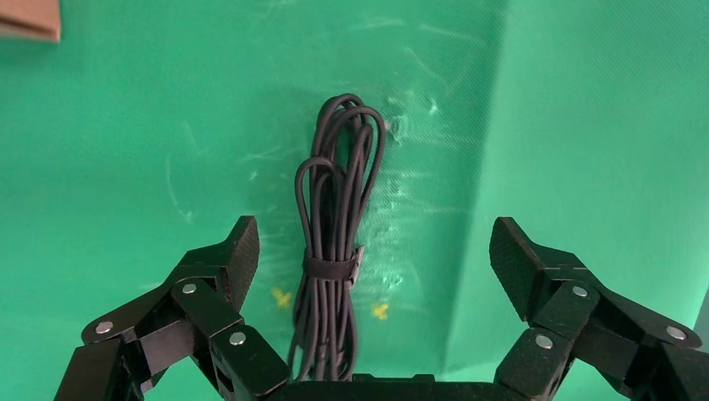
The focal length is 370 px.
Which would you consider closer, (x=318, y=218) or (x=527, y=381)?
(x=527, y=381)

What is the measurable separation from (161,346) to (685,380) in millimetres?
125

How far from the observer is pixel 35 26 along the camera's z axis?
0.195 meters

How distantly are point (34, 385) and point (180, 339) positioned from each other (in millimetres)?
244

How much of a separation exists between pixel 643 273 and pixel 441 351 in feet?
0.449

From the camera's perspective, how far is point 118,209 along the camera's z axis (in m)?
0.225

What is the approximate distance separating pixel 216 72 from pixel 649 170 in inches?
10.20

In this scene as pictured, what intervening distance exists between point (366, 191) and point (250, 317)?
0.369ft

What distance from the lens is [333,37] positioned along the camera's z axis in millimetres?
203

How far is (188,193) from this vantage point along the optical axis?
0.222 metres

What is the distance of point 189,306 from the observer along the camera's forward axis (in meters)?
0.097

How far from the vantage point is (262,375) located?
0.075 meters

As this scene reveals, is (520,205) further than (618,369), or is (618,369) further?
(520,205)

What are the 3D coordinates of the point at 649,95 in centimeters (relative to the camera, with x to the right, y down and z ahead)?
(16.8, -6.0, 20.8)

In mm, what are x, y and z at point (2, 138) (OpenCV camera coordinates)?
(-209, -37, 218)

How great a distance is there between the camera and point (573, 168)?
0.215 m

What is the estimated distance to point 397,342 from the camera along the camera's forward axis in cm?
23.9

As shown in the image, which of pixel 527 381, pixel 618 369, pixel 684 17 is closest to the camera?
pixel 527 381

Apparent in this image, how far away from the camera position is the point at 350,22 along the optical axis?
0.201 metres

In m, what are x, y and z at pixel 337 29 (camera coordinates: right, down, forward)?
(-0.009, -0.094, 0.202)

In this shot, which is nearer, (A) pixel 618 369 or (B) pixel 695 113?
(A) pixel 618 369

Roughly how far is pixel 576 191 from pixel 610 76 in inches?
2.62

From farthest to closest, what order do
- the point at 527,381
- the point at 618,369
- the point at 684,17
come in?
1. the point at 684,17
2. the point at 618,369
3. the point at 527,381
